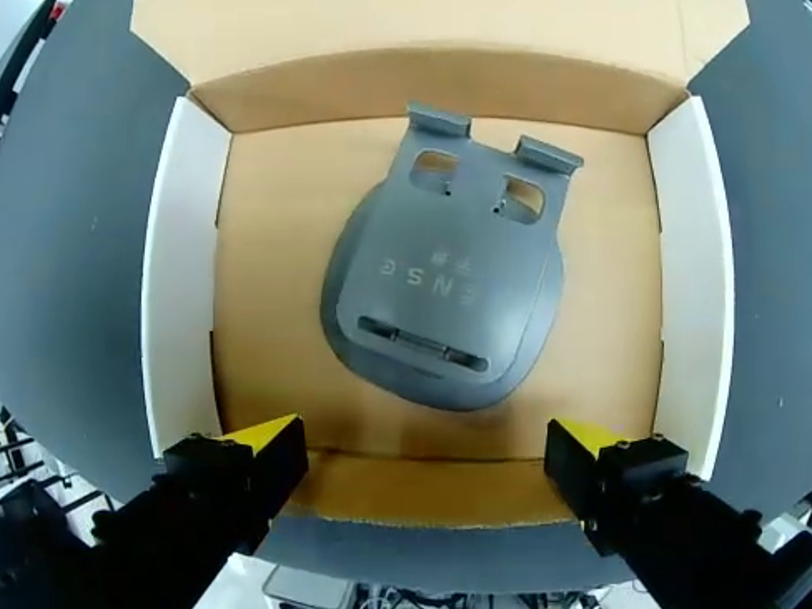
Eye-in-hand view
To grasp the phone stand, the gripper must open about 0.081 meters.
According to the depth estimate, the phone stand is 0.104 meters from the camera.
